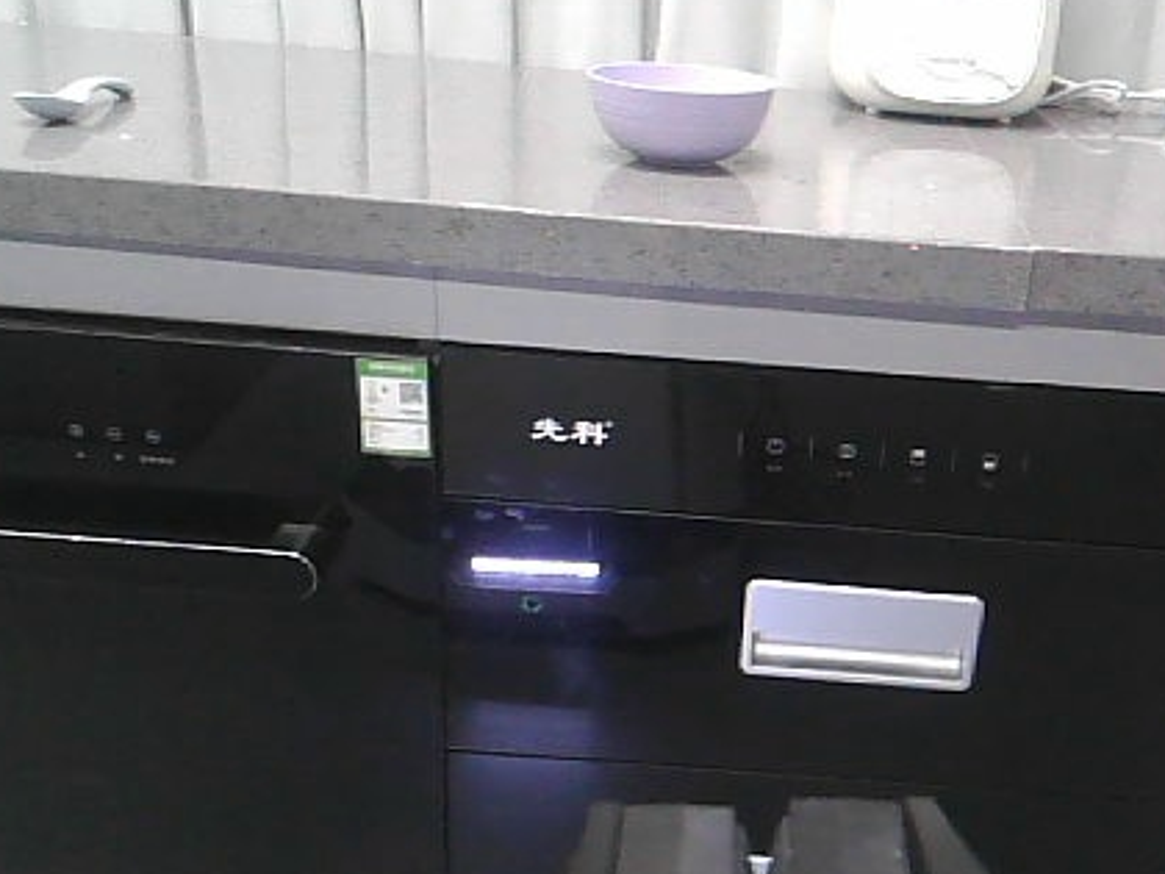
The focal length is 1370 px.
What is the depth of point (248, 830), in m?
1.036
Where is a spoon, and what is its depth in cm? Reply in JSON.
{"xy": [73, 98], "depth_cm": 96.0}
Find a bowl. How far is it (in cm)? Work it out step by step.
Location: (669, 112)
Endpoints: (597, 113), (764, 113)
Size in pixels = 764 - 597 = 167 px
True size: about 11.5 cm
Distance from the camera = focal length * true size / size in pixels = 1370 * 11.5 / 167 = 94.3 cm
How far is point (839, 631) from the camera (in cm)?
95.9
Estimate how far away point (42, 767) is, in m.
1.009
